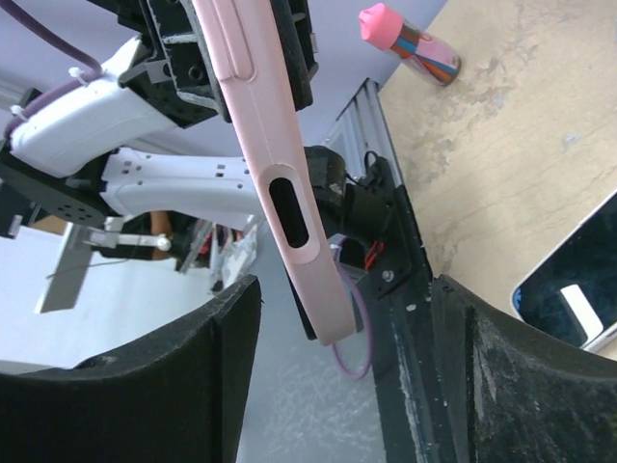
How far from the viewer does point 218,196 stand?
18.46 inches

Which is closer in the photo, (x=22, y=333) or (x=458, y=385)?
(x=458, y=385)

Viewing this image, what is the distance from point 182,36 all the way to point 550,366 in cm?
17.6

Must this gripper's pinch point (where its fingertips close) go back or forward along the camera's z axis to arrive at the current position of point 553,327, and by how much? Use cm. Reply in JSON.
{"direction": "forward", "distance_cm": 13.7}

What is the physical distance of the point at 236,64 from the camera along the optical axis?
8.2 centimetres

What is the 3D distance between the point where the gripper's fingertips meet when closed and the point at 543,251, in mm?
248

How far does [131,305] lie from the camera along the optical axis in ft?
9.327

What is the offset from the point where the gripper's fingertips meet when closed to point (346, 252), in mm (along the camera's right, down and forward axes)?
(37, 9, 396)

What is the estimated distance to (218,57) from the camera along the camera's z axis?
8.1 centimetres

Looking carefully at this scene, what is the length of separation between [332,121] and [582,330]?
58.7cm

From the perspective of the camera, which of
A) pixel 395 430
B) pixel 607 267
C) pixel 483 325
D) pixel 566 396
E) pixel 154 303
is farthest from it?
pixel 154 303

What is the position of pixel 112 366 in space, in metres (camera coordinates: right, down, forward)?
(-0.032, 0.022, 0.071)

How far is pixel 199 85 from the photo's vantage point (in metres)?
0.189

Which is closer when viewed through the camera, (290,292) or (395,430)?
(395,430)

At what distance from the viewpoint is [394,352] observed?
43.7cm

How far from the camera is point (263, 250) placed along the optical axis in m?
0.904

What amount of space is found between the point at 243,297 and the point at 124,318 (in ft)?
9.614

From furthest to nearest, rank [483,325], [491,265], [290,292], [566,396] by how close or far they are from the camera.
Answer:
[290,292]
[491,265]
[483,325]
[566,396]

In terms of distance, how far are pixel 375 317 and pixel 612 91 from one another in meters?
0.321

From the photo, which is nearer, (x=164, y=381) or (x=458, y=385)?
(x=164, y=381)

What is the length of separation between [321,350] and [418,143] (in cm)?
30.5

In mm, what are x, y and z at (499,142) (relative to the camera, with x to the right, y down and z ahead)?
(191, -89, 400)

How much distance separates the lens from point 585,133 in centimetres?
31.8

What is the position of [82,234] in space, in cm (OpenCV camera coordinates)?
(-62.1, 1.0, 122.0)

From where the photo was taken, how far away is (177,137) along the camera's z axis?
0.774 metres

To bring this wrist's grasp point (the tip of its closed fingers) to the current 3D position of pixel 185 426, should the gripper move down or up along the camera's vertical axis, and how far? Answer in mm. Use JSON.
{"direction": "down", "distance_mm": 20}

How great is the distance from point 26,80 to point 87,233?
2.024 ft
